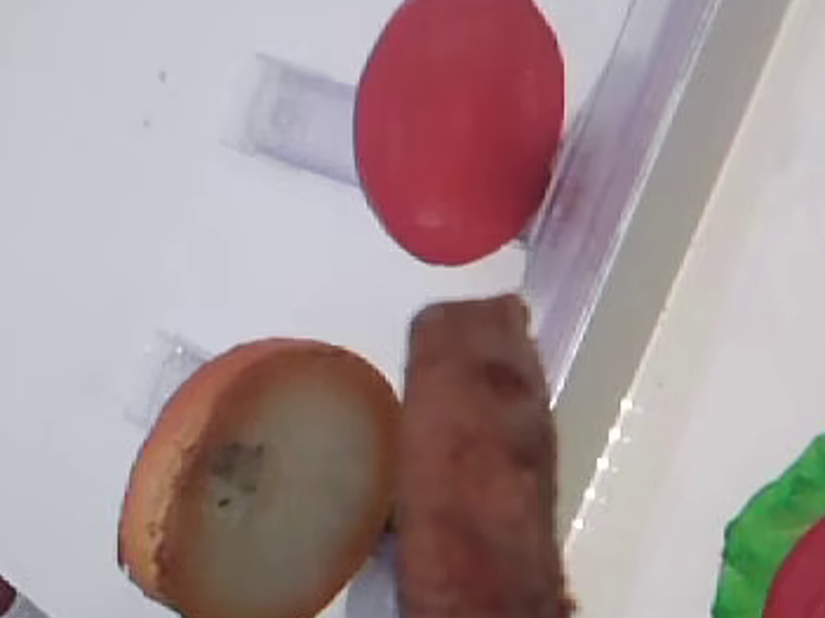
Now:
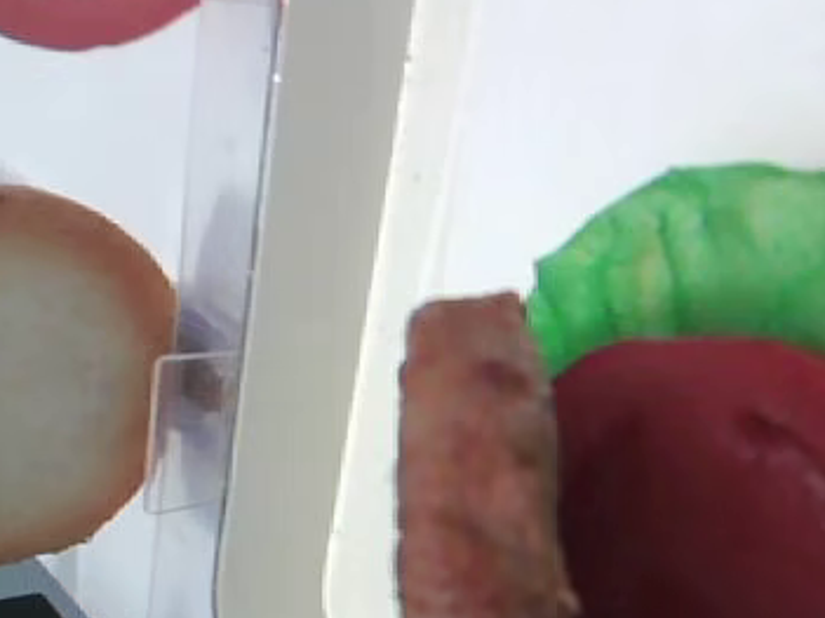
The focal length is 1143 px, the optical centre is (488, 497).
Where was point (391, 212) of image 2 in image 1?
[628, 407]
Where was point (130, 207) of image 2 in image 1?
hidden
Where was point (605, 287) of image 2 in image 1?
out of view
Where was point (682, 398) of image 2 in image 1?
out of view
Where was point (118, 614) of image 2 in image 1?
out of view
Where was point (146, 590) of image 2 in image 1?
out of view
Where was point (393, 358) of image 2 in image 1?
[613, 507]
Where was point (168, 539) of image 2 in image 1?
out of view
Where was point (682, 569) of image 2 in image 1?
out of view
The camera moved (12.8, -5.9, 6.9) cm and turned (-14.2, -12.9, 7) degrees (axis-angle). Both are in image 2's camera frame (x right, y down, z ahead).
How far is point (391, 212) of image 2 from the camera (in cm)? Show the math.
In image 1: (628, 407)
Lens distortion: small
Without the rotation = (628, 407) rotated by (14.2, 12.9, -7) degrees = (886, 60)
Parallax in x = 886 - 391 = 495 px
Pixels from centre = 886 - 488 = 398 px
Depth = (focal length · move right - pixels from centre · move ahead) / parallax = (1143 · 12.8 - 398 · 6.9) / 495 = (14630.4 - 2746.2) / 495 = 11884.2 / 495 = 24.0 cm
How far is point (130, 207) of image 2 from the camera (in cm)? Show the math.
In image 1: hidden, so can't triangulate
Depth by eye ≈ 32.6 cm
